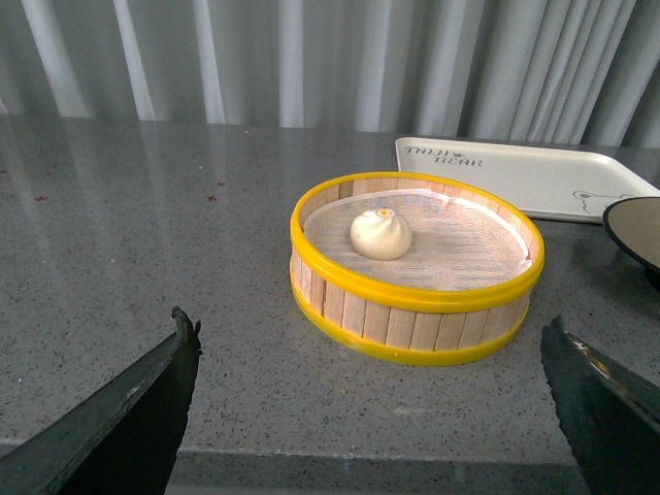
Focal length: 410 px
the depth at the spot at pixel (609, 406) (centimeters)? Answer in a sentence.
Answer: It's roughly 8 centimetres from the lens.
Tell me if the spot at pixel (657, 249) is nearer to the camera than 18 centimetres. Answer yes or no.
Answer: No.
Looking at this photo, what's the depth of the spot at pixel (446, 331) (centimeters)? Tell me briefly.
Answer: Roughly 29 centimetres.
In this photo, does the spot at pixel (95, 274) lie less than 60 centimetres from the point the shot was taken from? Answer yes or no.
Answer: Yes.
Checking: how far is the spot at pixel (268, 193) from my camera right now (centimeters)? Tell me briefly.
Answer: Estimated at 54 centimetres.
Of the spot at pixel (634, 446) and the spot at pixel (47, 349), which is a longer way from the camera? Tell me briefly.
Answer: The spot at pixel (47, 349).
